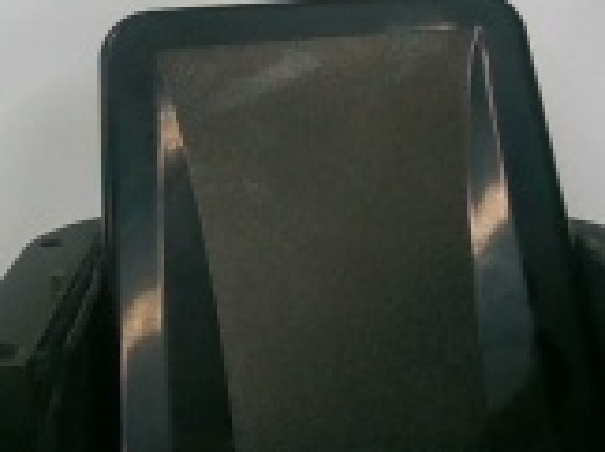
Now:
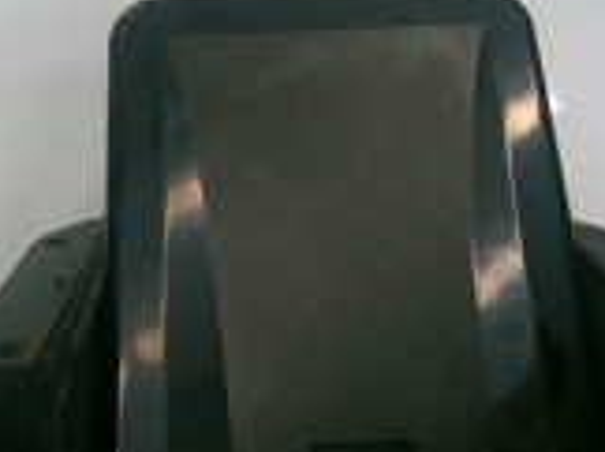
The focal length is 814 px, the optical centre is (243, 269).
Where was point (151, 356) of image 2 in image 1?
moved
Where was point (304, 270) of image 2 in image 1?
moved
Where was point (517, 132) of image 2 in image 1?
moved
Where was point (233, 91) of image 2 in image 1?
moved
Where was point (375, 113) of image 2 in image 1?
moved
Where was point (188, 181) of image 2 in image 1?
moved
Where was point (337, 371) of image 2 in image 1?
moved
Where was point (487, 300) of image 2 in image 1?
moved
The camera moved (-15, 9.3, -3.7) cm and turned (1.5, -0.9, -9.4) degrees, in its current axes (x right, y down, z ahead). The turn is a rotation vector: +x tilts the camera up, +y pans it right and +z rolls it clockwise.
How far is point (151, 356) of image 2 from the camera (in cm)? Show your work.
Match in image 1: it moved, so can't triangulate
Depth by eye ≈ 8.2 cm
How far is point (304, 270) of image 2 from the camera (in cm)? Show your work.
Match in image 1: it moved, so can't triangulate
Depth by eye ≈ 8.4 cm
